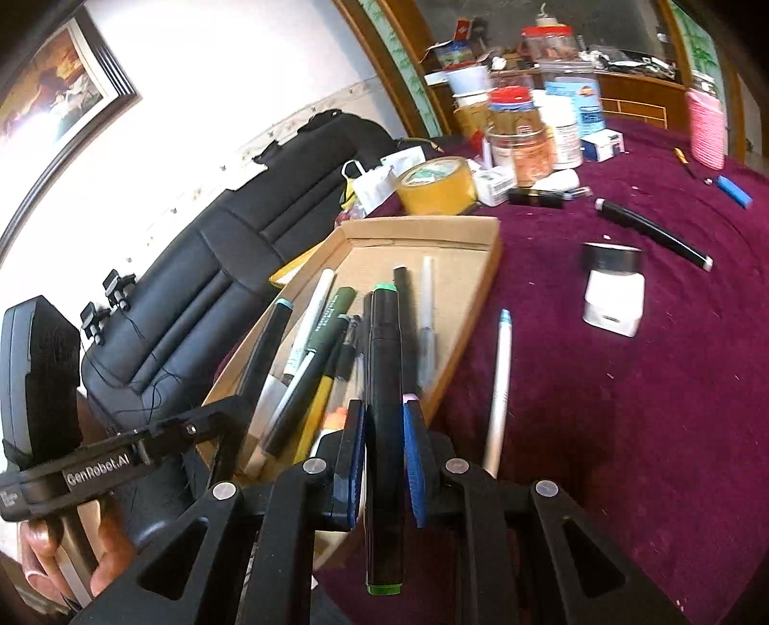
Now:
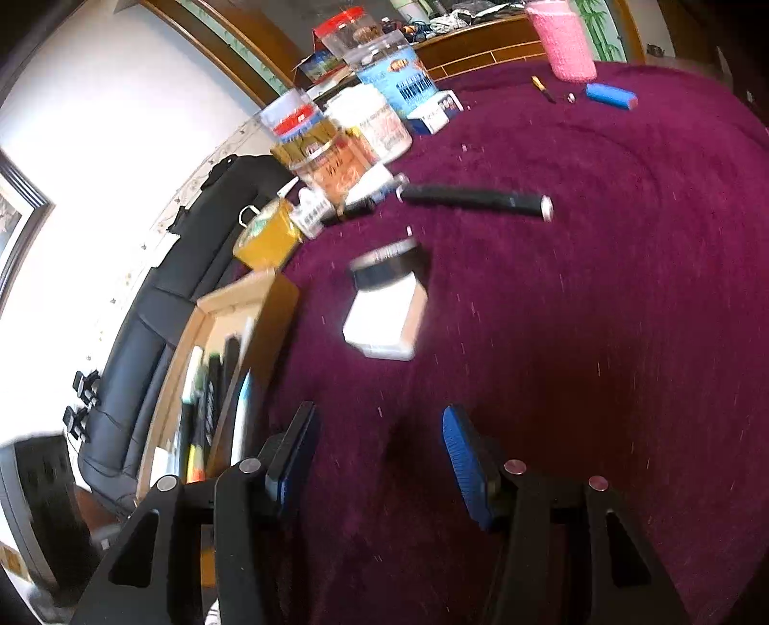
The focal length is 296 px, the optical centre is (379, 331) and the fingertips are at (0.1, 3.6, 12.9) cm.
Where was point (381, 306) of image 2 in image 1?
[618, 288]
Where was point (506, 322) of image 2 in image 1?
[689, 332]
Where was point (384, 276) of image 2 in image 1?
[618, 265]
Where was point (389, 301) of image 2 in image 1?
[624, 286]
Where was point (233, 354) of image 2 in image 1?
[411, 286]
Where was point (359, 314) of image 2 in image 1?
[598, 288]
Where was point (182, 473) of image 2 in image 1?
[297, 407]
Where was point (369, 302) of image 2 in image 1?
[605, 281]
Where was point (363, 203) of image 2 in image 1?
[559, 196]
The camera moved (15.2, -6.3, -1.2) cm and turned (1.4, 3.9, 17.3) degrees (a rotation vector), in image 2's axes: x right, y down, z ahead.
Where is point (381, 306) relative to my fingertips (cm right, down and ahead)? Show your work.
Match in image 1: (618, 288)
Lens distortion: too large to triangulate
Depth ≈ 19.2 cm
Right of the camera = (x - centre x) * depth / focal length = (381 - 379) * 19.2 / 296 = 0.1 cm
Down from the camera = (y - centre y) * depth / focal length = (306 - 331) * 19.2 / 296 = -1.6 cm
From the fingertips = (right, down, depth) - fingertips = (0.1, -1.6, 19.2) - (0.1, 3.6, 12.9) = (0.0, -5.2, 6.3) cm
Would closing now pinch that exact spot? no
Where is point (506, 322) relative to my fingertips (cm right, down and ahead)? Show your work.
Match in image 1: (689, 332)
Lens distortion: too large to triangulate
Depth ≈ 16.3 cm
Right of the camera ≈ 7.5 cm
Down from the camera ≈ -0.5 cm
From the fingertips = (right, down, depth) - fingertips = (7.5, -0.5, 16.3) - (0.1, 3.6, 12.9) = (7.4, -4.1, 3.4) cm
Would closing now pinch that exact spot? no
